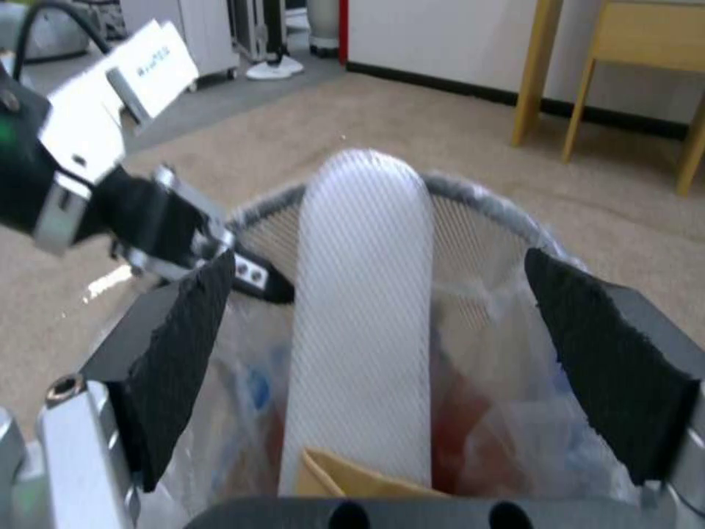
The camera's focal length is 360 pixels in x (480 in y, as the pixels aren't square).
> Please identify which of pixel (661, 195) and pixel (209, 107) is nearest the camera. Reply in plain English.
That would be pixel (661, 195).
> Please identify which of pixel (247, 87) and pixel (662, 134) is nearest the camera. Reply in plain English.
That would be pixel (662, 134).
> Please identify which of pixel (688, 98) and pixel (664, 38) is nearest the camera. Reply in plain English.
That would be pixel (664, 38).
